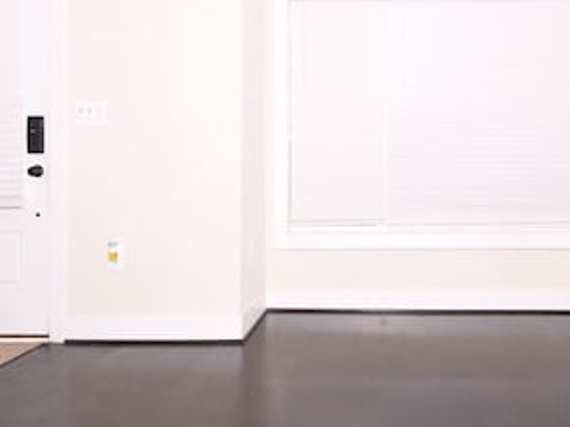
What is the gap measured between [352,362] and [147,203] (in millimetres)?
1519

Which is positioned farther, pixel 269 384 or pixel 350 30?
pixel 350 30

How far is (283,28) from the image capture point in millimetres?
4456

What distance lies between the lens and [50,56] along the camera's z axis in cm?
395

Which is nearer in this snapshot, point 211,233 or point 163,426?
point 163,426

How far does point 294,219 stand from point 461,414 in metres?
2.18

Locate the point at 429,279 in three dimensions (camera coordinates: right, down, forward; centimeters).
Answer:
(102, 45, 449)

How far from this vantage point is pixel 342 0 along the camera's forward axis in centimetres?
445

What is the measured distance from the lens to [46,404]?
3.00 metres

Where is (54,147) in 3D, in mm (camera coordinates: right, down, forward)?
(-1356, -400, 3980)

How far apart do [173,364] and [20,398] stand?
29.1 inches

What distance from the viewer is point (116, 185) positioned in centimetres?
395

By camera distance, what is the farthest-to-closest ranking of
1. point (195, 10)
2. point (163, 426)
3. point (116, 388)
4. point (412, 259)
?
point (412, 259) → point (195, 10) → point (116, 388) → point (163, 426)

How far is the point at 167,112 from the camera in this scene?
3883 millimetres

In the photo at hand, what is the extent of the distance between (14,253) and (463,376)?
8.86 ft

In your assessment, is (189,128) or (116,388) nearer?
(116,388)

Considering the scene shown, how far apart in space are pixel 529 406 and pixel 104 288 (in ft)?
8.13

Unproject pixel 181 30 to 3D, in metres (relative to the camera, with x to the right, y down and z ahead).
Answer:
(-0.60, -1.09, 3.84)

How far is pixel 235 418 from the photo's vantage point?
2.74 meters

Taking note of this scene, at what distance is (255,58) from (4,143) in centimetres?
159

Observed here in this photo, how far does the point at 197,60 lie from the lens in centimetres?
384

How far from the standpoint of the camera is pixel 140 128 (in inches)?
154

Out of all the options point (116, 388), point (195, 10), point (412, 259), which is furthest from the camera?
point (412, 259)
